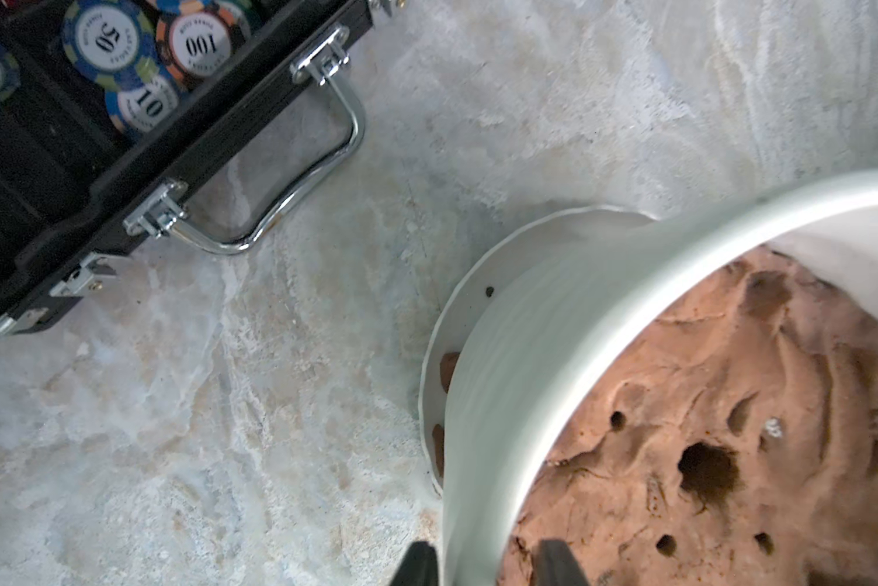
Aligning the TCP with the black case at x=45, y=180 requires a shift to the left.
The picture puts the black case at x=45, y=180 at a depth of 18.9 centimeters.
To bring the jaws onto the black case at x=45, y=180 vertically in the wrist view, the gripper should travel 6.5 centimeters up.
